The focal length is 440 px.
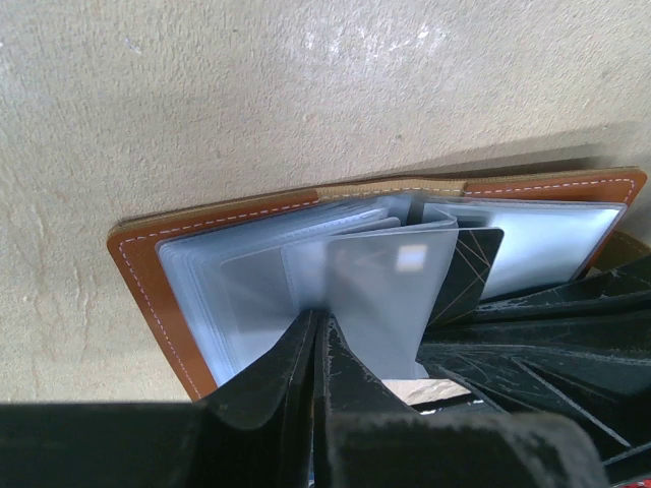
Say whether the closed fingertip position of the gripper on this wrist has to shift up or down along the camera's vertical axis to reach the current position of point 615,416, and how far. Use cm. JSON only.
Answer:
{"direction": "down", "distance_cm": 3.4}

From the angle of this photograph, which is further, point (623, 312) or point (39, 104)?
point (623, 312)

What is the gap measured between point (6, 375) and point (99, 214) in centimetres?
8.2

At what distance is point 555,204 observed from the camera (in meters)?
0.131

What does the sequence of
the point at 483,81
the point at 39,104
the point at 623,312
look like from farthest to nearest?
the point at 623,312, the point at 483,81, the point at 39,104

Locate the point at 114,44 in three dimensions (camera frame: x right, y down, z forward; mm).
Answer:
(-42, -39, 87)

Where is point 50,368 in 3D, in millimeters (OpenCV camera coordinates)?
(-97, 44, 155)

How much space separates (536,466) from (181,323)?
0.129 m

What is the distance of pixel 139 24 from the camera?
0.086m

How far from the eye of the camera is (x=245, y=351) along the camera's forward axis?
6.10 inches

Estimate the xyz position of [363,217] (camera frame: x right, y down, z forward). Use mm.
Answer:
(11, -8, 128)

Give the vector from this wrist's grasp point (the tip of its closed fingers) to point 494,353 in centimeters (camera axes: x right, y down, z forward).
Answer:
(6.3, 1.3, 0.4)

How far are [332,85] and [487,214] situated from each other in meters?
0.062

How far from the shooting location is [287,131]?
110 millimetres

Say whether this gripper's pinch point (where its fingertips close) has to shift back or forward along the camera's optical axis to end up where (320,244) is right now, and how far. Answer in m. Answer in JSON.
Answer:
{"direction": "back", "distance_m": 0.018}

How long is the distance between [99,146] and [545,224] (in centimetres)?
12.7

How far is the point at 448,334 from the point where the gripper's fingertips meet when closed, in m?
0.049

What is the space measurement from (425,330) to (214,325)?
0.249ft

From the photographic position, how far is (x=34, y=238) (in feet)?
0.377

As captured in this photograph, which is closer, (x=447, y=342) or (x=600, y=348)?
(x=600, y=348)

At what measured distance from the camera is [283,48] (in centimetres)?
9.5

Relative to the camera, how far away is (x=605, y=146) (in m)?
0.140

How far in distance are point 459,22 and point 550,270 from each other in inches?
3.73

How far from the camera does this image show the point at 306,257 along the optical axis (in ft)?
0.436

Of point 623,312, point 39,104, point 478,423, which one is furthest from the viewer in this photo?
point 623,312

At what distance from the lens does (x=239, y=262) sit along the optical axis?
0.423 ft

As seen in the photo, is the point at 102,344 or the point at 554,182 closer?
the point at 554,182
